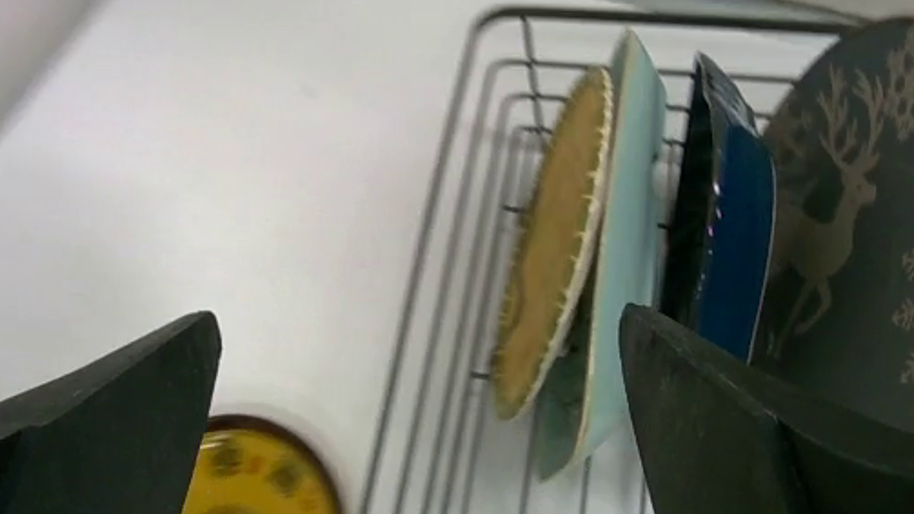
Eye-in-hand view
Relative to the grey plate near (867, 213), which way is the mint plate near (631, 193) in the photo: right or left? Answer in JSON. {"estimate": "left"}
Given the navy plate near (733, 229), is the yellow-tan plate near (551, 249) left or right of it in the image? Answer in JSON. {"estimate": "left"}
